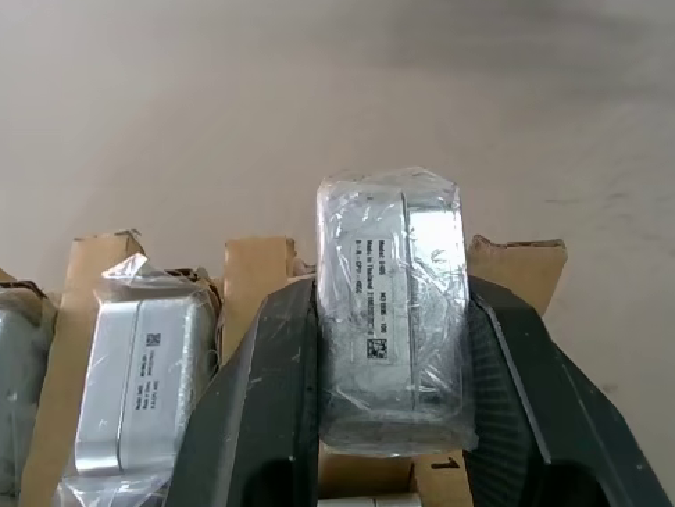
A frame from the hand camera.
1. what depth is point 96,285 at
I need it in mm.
137 millimetres
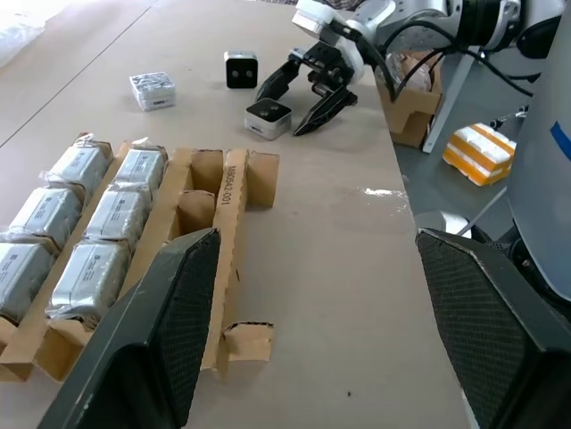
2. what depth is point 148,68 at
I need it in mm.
424 millimetres
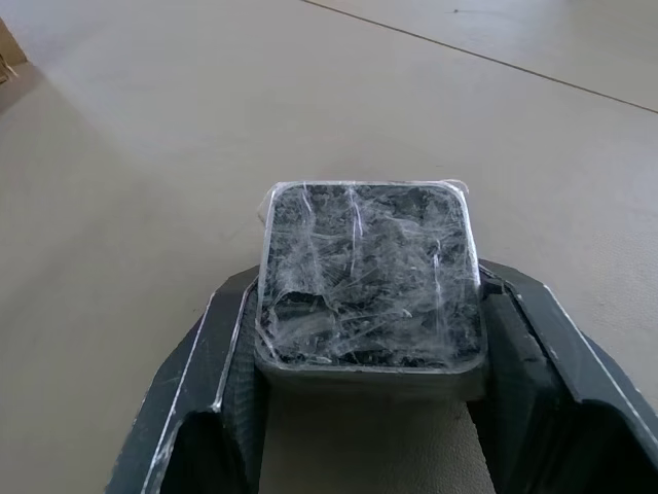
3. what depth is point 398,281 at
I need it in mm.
76 millimetres
